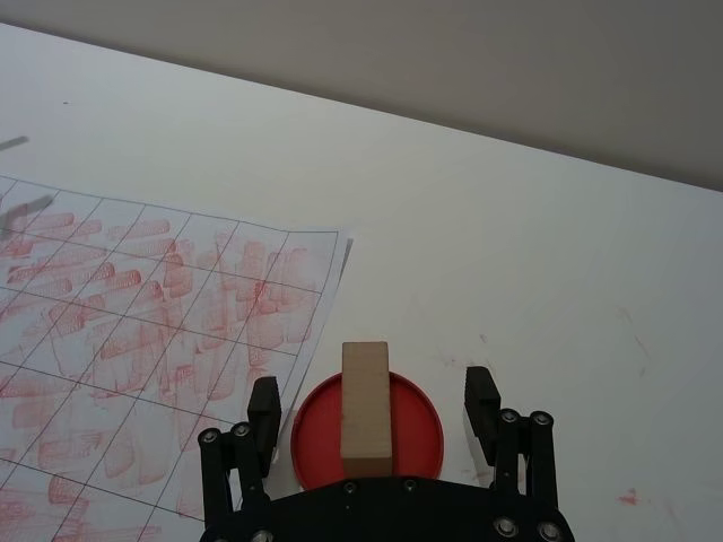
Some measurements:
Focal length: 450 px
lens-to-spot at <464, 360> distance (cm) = 22.0
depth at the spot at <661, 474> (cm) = 19.0
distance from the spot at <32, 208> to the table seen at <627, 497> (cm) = 37.0
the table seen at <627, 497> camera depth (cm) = 18.6
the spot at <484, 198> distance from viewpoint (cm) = 27.5
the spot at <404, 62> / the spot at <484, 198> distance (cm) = 11.6
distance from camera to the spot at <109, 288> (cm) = 25.0
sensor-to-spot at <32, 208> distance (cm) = 28.8
